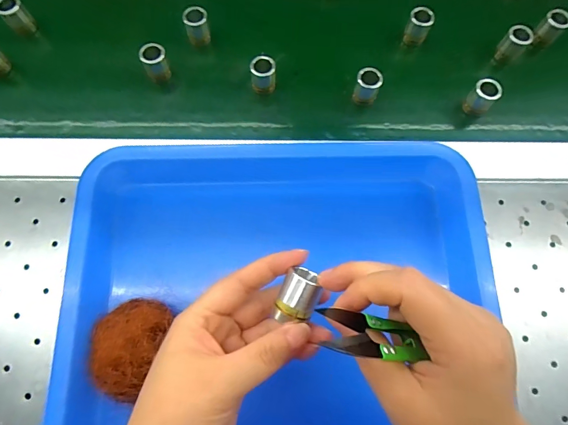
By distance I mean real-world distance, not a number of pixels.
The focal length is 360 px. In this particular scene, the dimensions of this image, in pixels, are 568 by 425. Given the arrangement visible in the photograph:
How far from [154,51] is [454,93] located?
30.9cm

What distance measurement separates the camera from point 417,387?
164 mm

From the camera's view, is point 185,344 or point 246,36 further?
point 246,36

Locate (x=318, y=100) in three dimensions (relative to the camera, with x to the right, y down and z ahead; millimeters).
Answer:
(35, -114, 368)

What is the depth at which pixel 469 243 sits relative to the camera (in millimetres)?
288

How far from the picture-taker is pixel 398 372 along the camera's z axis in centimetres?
16.8

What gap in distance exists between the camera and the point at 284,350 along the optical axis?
19.1 centimetres

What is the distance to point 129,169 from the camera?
29.9 centimetres

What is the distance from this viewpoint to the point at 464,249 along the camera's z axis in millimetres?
291

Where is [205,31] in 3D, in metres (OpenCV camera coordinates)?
(-0.079, -0.183, 0.366)

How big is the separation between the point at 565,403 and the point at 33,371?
414 mm

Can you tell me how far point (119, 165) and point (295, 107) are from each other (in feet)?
0.572

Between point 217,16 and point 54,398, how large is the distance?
38.2cm

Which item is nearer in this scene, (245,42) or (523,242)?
(523,242)

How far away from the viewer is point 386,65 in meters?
0.398

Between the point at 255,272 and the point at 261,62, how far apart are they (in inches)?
8.50

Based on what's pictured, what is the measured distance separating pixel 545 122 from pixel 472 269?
0.188m

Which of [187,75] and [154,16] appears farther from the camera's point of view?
[154,16]

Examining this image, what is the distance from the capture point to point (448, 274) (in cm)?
30.4

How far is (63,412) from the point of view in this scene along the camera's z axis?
0.246 metres

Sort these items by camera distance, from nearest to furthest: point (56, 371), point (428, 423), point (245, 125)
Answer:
point (428, 423)
point (56, 371)
point (245, 125)

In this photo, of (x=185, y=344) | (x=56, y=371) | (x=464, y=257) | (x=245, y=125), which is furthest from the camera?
(x=245, y=125)

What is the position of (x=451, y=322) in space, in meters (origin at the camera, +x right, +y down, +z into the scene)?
(0.070, 0.046, 0.151)
